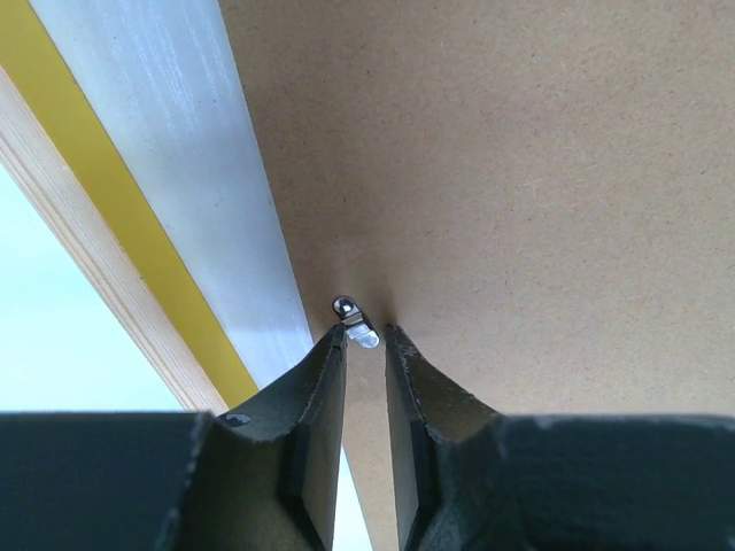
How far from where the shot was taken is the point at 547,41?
95mm

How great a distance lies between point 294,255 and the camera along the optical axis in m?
0.133

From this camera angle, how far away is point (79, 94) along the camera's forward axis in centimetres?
11.3

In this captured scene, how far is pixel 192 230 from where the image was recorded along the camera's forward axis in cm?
12.8

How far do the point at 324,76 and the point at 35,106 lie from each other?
6.8 cm

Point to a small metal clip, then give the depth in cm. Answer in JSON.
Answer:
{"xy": [354, 321], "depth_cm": 14.8}

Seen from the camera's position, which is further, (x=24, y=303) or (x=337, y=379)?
(x=24, y=303)

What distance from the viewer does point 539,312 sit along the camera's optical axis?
140 millimetres

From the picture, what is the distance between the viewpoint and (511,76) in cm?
10.0

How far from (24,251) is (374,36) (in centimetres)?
11.6

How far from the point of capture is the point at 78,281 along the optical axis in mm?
141

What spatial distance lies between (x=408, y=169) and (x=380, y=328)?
0.181ft

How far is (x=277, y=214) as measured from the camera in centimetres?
12.4

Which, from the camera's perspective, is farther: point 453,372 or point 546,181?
point 453,372

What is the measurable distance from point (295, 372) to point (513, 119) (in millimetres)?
77

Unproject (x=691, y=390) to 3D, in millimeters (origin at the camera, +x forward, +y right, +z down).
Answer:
(155, 119, 37)

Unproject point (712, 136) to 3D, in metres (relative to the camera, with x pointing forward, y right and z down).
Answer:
(0.104, 0.085, -0.035)

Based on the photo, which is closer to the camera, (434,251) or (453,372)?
(434,251)
